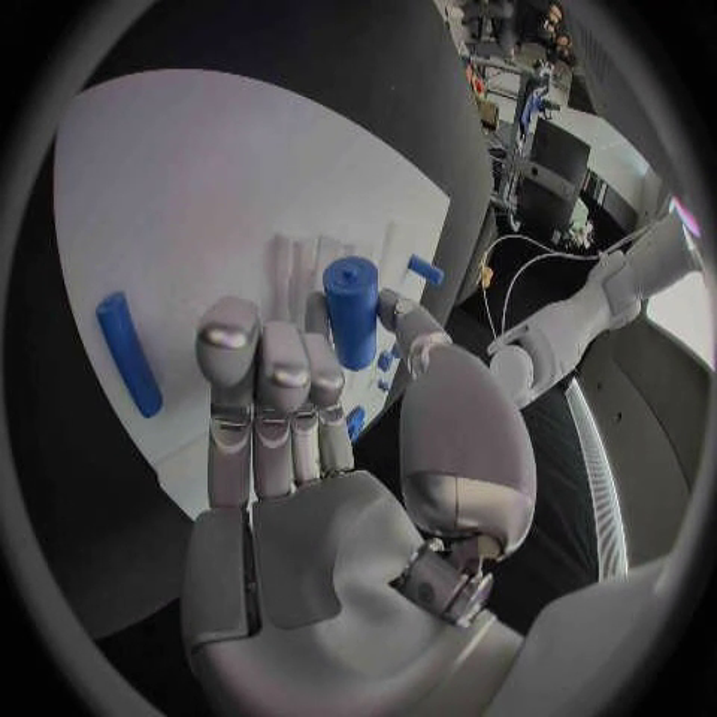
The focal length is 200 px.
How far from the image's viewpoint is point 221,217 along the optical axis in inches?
2.94

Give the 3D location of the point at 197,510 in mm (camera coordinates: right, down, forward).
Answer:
(-148, 116, 137)

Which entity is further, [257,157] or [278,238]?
[278,238]

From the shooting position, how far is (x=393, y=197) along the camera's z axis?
158 mm

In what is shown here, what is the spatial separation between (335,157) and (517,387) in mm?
365

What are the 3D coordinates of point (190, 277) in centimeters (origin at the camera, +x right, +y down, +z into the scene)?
(-7.8, -3.1, 7.5)

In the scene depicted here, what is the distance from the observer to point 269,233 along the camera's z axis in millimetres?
98

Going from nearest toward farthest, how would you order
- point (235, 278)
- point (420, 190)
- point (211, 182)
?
1. point (211, 182)
2. point (235, 278)
3. point (420, 190)

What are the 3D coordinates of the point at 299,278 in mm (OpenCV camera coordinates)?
(-36, -43, 128)

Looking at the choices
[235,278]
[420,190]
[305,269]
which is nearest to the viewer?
[235,278]

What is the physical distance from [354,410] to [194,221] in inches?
11.37

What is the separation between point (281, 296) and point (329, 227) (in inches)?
1.95

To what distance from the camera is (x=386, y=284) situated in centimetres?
20.7

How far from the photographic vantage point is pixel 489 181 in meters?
0.384

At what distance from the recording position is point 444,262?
14.03 inches

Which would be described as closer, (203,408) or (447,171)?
(203,408)

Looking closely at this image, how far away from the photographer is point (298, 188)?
0.316 ft

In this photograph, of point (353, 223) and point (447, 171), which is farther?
point (447, 171)

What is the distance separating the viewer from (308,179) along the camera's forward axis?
0.098 m

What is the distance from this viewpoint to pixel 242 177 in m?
0.072

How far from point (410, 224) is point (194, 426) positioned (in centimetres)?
24.7

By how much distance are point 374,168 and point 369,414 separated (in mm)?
352
